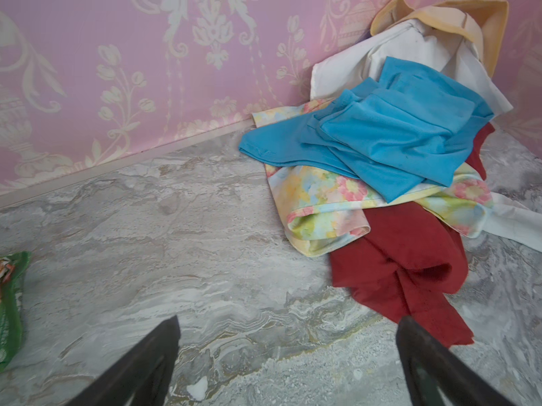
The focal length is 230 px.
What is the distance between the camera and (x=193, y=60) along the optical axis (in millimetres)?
339

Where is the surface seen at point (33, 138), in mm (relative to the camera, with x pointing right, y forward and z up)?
(-318, 331, 82)

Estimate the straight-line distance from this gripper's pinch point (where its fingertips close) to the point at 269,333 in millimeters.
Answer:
207

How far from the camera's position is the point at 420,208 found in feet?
0.964

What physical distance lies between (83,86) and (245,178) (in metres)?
0.235

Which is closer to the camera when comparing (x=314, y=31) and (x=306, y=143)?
(x=306, y=143)

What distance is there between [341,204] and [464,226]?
176 millimetres

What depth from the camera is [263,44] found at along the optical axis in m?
0.366

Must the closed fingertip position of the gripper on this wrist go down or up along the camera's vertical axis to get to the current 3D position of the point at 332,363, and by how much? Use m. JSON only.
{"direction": "down", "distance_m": 0.126}

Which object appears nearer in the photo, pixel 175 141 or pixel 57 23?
pixel 57 23

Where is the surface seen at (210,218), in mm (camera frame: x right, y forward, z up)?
(-87, 346, -21)

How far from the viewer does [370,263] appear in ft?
0.923

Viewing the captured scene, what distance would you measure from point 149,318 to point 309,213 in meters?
0.223

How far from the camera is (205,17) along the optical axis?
12.01 inches

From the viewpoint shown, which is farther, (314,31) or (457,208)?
(314,31)

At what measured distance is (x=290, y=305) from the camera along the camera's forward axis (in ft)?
0.959

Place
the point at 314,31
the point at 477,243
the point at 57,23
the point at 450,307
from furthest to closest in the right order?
the point at 314,31, the point at 477,243, the point at 450,307, the point at 57,23

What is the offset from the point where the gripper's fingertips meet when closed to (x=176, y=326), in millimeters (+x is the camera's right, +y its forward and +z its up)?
(-45, 3, 2)

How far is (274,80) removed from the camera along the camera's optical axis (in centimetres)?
42.9

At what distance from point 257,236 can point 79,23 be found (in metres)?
0.306

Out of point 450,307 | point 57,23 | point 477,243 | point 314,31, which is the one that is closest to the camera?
point 57,23

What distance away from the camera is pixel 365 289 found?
0.287 meters

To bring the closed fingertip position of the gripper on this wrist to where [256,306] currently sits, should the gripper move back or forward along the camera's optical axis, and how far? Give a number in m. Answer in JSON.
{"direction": "forward", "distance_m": 0.196}

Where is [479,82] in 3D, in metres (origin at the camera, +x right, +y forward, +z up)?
(0.340, 0.341, 0.183)

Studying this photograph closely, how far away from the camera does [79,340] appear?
271mm

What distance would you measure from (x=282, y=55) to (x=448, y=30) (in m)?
0.264

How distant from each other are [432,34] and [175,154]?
0.473 meters
